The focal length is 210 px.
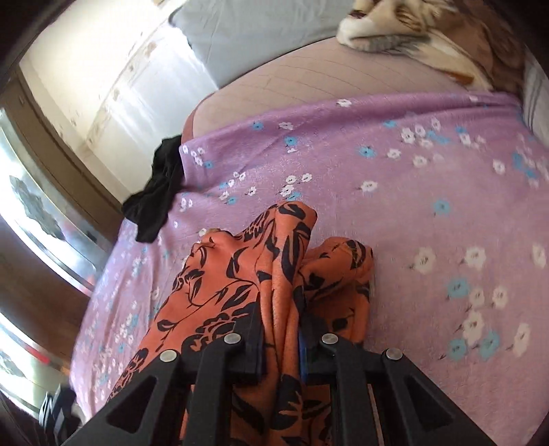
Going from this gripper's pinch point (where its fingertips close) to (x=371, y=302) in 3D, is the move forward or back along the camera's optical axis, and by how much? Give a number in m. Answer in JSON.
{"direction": "forward", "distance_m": 0.034}

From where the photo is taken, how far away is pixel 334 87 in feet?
0.937

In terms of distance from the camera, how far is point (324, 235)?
23.4 cm

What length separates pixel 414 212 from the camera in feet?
0.621

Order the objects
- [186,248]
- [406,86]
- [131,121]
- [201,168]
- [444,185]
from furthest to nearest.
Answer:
[131,121], [201,168], [186,248], [406,86], [444,185]

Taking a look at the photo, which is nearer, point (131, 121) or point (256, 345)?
point (256, 345)

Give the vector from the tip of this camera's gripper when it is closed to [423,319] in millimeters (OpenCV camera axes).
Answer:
(113, 25, 0)

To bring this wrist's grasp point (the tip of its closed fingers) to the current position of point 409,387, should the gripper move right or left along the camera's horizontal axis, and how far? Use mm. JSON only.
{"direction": "right", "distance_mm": 45}

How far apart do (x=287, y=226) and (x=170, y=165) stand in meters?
0.573

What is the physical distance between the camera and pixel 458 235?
0.147 metres

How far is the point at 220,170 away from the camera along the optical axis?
1.541 ft

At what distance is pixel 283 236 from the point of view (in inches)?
4.48

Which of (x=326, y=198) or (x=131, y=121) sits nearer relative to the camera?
(x=326, y=198)

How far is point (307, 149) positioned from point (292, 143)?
43 mm

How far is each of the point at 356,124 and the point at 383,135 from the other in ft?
0.164

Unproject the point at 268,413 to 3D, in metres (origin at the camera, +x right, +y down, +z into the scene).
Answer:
(-0.004, 0.068, 0.063)

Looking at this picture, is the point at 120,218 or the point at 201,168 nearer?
the point at 201,168

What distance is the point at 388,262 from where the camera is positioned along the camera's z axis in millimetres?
176

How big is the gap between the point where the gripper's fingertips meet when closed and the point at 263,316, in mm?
41

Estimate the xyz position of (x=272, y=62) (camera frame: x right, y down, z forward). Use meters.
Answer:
(-0.014, -0.405, 0.348)

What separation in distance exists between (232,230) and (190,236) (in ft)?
0.386

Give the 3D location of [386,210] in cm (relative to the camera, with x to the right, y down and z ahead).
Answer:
(11.9, -3.5, 21.1)

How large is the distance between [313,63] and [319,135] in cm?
15.6

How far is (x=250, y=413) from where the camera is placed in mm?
61

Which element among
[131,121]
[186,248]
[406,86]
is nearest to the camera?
[406,86]

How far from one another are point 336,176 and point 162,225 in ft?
1.484

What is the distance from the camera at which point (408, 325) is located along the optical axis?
13.3cm
